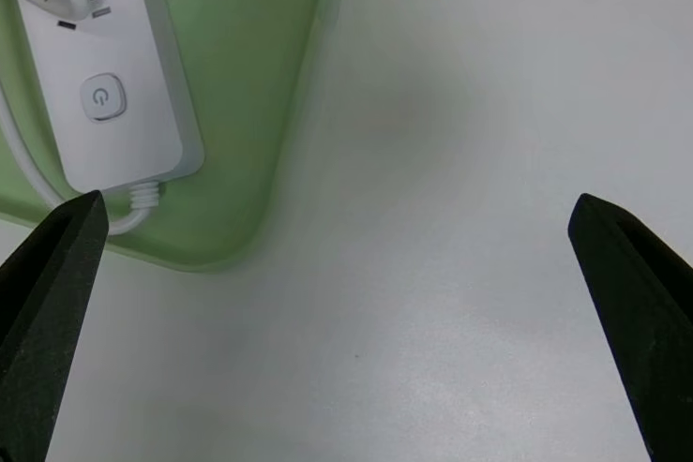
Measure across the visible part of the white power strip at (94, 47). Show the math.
Physical size ≈ 5.3 cm
Opposite edges: (35, 62), (172, 28)
Size in the image = √((172 − 35)² + (62 − 28)²) = 141 px
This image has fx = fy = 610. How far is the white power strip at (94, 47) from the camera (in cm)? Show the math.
Depth = focal length × physical size / size in the image = 610 × 5.3 / 141 = 22.9 cm
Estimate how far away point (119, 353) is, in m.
0.272
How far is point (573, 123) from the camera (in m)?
0.232
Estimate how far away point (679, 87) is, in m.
0.225
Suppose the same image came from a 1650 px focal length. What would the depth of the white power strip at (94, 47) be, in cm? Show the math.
Depth = focal length × physical size / size in the image = 1650 × 5.3 / 141 = 62.0 cm
